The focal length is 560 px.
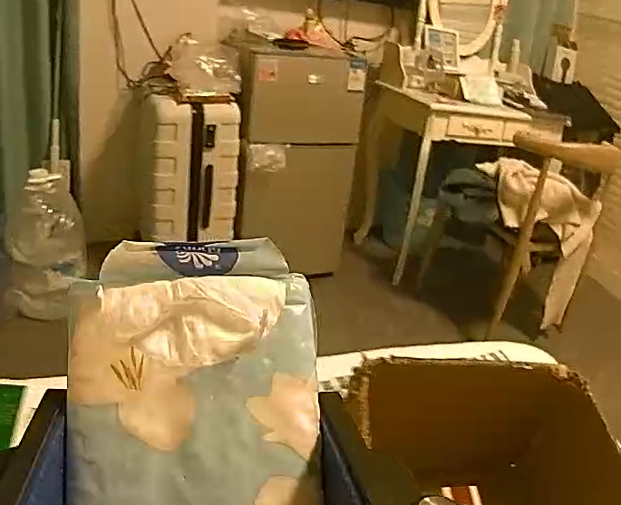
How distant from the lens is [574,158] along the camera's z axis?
1.48 metres

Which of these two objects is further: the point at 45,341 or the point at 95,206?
the point at 95,206

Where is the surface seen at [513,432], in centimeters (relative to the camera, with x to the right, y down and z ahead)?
(20.7, 17.2, 51.0)

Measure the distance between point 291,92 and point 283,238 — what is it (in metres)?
0.50

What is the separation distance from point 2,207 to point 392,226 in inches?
59.80

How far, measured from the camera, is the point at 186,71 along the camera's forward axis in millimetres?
1629

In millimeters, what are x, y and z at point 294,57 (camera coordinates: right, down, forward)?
(-34, -600, 1667)

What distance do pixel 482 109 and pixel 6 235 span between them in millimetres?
1653

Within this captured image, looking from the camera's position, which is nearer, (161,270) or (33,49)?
(161,270)

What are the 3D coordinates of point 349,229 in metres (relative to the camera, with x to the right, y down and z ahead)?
(0.168, -0.096, 2.395)

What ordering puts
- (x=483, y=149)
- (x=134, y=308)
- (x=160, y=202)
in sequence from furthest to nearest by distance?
(x=483, y=149), (x=160, y=202), (x=134, y=308)

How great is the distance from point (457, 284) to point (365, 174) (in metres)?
0.57

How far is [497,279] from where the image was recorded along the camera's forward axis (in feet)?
7.20

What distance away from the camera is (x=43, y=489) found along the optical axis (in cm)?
8.0

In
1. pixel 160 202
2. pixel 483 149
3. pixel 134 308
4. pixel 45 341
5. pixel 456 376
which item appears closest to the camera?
pixel 134 308

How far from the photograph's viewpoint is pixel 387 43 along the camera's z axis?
6.710 ft

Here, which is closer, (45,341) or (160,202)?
(45,341)

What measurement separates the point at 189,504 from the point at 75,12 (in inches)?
77.11

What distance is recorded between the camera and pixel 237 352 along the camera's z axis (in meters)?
0.11

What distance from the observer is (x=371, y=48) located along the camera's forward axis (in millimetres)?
2101

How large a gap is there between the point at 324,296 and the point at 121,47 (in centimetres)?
112.5

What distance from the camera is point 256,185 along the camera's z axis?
5.832ft

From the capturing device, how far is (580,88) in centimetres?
232.8
